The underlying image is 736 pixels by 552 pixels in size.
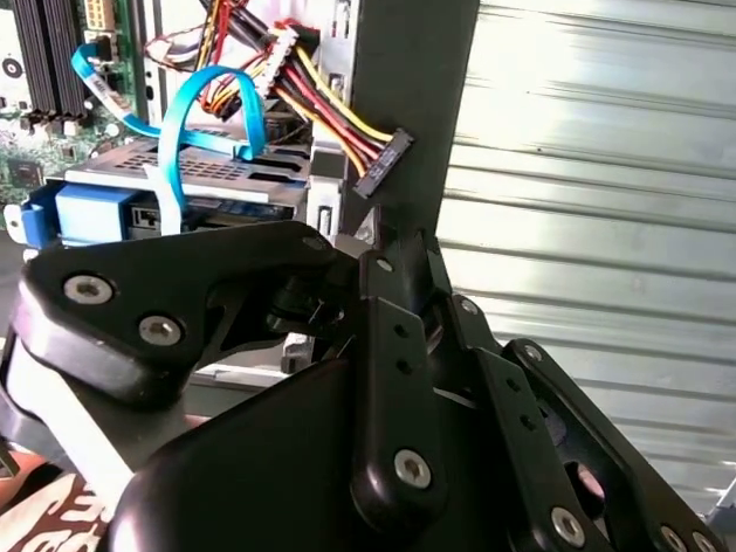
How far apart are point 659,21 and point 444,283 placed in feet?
0.895

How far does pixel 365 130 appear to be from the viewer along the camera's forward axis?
0.490 ft

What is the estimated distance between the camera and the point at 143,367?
65 mm

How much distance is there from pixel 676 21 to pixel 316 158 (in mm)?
268

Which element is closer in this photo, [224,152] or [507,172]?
[224,152]

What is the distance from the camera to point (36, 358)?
0.068 meters

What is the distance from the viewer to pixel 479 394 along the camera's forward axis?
0.093 meters

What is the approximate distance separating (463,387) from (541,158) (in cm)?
27.4

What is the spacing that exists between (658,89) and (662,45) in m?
0.027

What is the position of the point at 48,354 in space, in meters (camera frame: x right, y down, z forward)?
(-0.046, 0.011, 0.066)

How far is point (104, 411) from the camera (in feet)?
0.215

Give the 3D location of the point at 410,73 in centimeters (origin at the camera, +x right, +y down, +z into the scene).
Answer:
(1.4, -6.5, 14.8)

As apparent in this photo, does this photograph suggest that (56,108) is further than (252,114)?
Yes

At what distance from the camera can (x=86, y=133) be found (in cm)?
31.4

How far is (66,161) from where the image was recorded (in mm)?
325

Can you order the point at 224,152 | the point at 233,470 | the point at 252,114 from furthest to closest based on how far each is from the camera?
1. the point at 224,152
2. the point at 252,114
3. the point at 233,470

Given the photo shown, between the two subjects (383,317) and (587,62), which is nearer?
(383,317)

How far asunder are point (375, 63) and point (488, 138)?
7.79 inches

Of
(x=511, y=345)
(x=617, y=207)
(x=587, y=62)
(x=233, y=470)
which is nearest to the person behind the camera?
(x=233, y=470)

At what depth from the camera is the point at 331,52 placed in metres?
0.150

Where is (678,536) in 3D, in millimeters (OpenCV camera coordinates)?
(55, 46, 81)

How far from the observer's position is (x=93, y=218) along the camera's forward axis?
193mm
